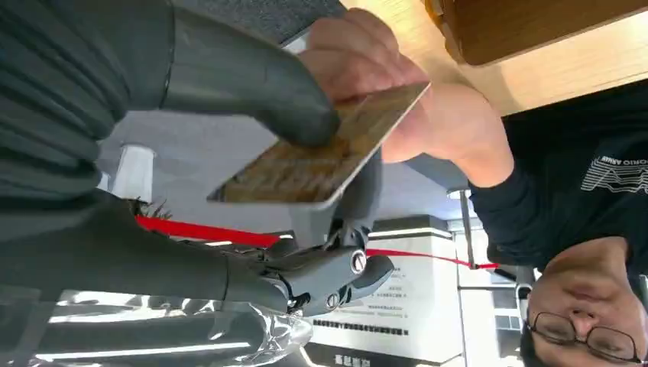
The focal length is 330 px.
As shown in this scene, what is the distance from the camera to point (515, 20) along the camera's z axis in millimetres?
181

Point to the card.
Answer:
[320,154]

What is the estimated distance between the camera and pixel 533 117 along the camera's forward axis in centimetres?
71.8

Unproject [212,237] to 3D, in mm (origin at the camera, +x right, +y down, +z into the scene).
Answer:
(-458, 212, 1355)

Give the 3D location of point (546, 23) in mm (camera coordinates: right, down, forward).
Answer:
(116, -85, 171)

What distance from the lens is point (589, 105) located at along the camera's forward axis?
2.263 ft

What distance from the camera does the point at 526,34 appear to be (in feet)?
0.58

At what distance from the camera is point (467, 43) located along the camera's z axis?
19.6 centimetres

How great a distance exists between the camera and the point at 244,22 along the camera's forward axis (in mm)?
1487

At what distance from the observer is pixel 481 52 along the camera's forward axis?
0.19 m

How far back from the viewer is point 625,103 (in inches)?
26.30
